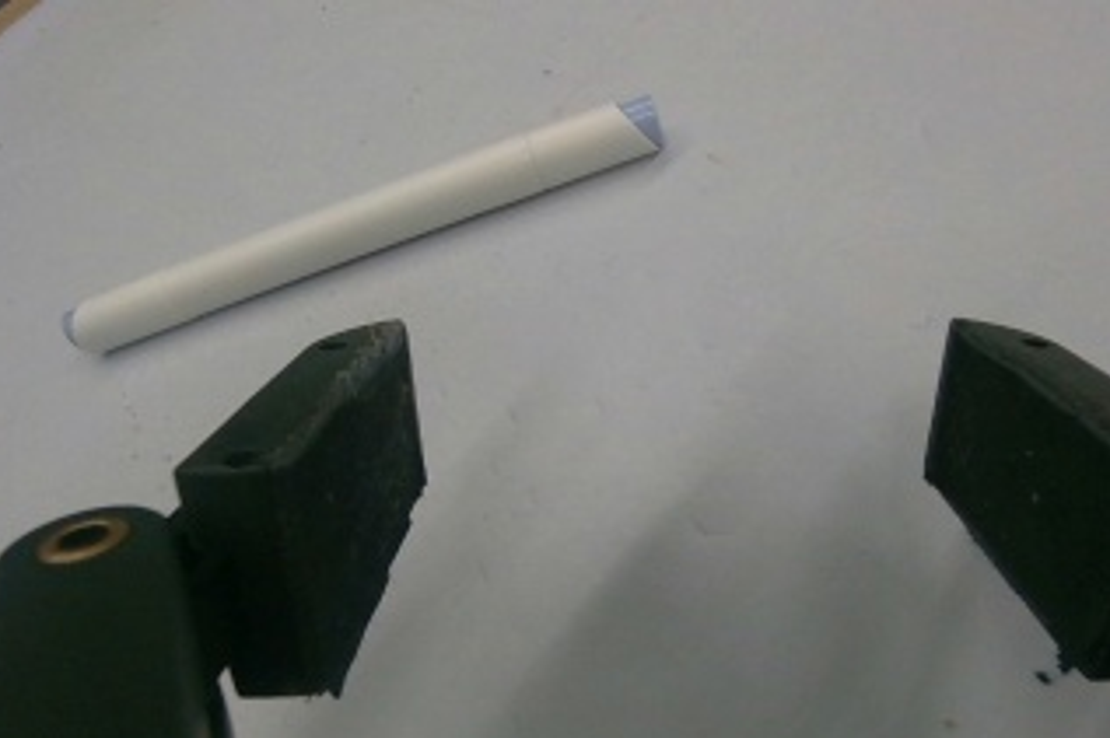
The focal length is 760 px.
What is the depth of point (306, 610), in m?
0.075
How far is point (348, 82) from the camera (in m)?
0.217
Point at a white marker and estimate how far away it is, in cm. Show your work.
Position in the image: (604, 138)
Edges: (69, 332), (658, 118)
Apparent span = √((658 − 69)² + (332 − 118)²) = 627 px
Physical span ≈ 14.4 cm
Distance from the camera = focal length × physical span / apparent span = 760 × 14.4 / 627 = 17.5 cm
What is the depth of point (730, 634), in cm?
11.2
